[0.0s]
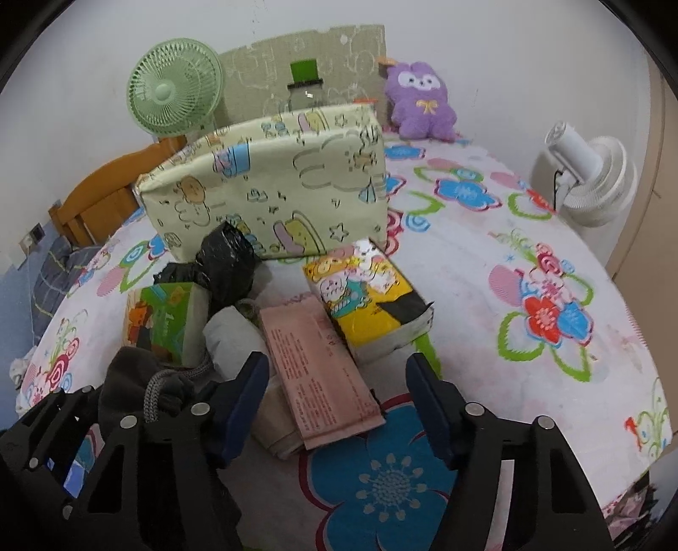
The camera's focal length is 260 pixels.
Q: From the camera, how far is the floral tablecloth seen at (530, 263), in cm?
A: Roughly 17.4 centimetres.
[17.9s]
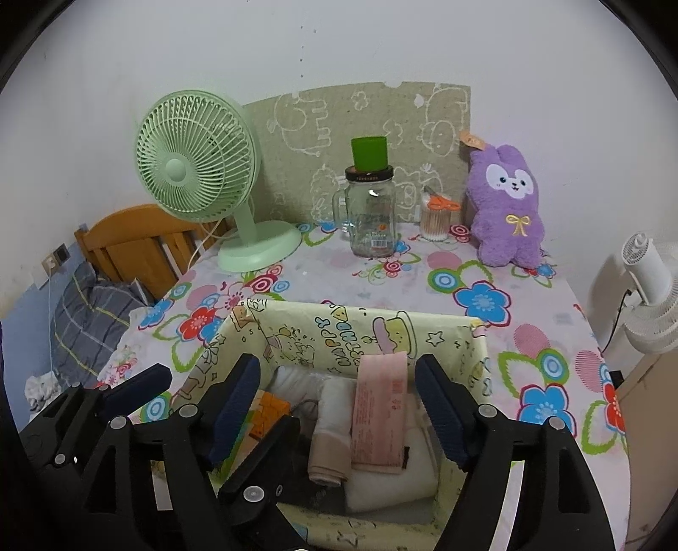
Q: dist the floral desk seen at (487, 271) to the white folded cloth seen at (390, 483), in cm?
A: Roughly 33.4 centimetres.
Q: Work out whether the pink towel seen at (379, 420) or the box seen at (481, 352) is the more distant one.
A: The pink towel.
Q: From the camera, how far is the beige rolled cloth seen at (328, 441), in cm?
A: Roughly 15.4 centimetres.
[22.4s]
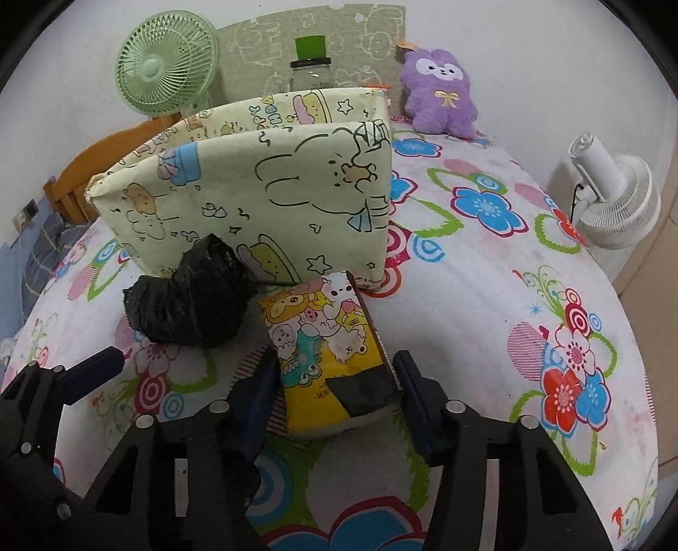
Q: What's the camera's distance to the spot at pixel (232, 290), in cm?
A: Roughly 11.9 centimetres.
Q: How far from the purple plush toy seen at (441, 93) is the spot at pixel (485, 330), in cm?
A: Roughly 42.5 centimetres.
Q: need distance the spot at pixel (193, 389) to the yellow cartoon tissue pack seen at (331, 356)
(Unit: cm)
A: Roughly 8.4 centimetres.
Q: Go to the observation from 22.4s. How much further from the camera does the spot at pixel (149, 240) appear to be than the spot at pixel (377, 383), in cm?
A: Roughly 4.0 centimetres.
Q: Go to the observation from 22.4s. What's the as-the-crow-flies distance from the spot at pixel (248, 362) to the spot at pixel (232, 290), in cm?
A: Roughly 4.1 centimetres.
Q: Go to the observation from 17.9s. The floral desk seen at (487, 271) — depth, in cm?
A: Roughly 35.7 centimetres.
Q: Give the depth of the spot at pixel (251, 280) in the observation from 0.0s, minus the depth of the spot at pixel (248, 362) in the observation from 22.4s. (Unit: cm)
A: 3.8 centimetres.
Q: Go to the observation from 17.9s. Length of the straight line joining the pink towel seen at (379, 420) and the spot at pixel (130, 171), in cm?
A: Roughly 87.2 centimetres.
